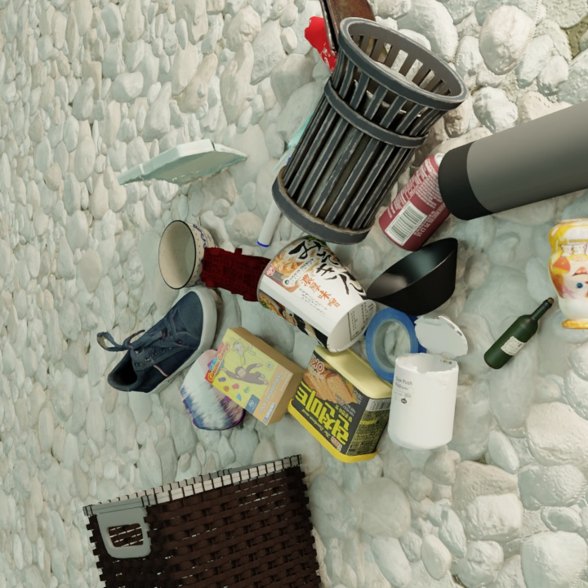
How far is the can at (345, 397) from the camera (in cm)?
98.7
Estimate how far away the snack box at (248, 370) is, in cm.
110.9
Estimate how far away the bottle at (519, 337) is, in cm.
81.7
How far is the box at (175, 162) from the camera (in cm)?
121.4
